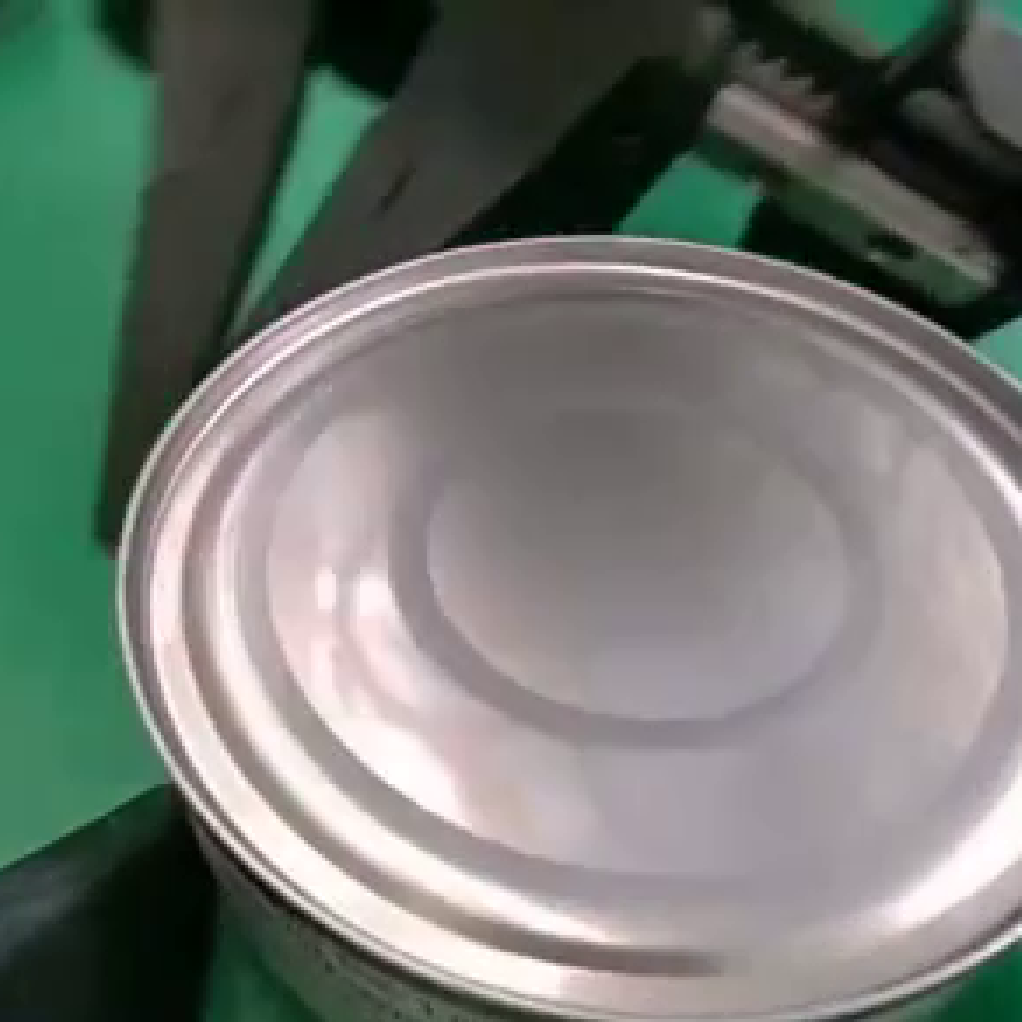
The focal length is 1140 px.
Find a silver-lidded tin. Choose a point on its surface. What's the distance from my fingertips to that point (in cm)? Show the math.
Where the fingertips would meet: pixel (634, 829), depth ~ 10.9 cm
Silver-lidded tin: pixel (645, 614), depth ~ 8.7 cm
Ahead = object depth - fingertip depth = 8.7 - 10.9 = -2.2 cm
Right of the fingertips ~ -0.1 cm
Down from the fingertips ~ -2.0 cm
Total distance = sqrt(ahead**2 + right**2 + down**2) = sqrt((-2.2)**2 + (-0.1)**2 + (-2.0)**2) = 3.0 cm
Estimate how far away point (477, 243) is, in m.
0.114
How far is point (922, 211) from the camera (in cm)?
13.1
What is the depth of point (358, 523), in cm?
9.0
